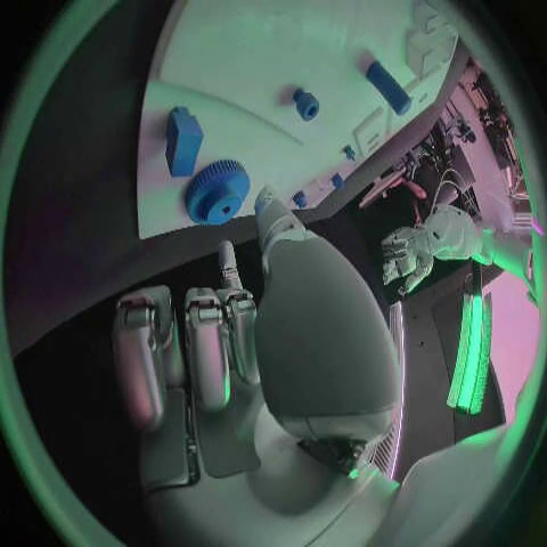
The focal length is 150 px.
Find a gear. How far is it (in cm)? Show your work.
Location: (218, 192)
Opposite edges: (187, 214), (247, 174)
Size in the image = sqrt((247 - 187)**2 + (214 - 174)**2) = 72 px
Physical size ~ 5.7 cm
Depth = focal length * physical size / size in the image = 150 * 5.7 / 72 = 11.9 cm
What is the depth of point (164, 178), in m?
0.08
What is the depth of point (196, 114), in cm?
6.2
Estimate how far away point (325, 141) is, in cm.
15.3
